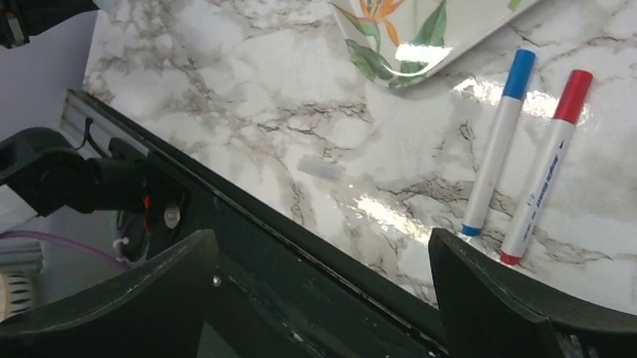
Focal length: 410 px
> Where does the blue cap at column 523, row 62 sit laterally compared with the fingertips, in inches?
4.8 inches right.
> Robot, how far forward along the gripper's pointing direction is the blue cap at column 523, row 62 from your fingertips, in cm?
~14.0 centimetres.
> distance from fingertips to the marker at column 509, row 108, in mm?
~171 millimetres.
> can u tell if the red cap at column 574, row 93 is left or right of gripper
Right.
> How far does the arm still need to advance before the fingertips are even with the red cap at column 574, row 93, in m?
~0.111 metres.
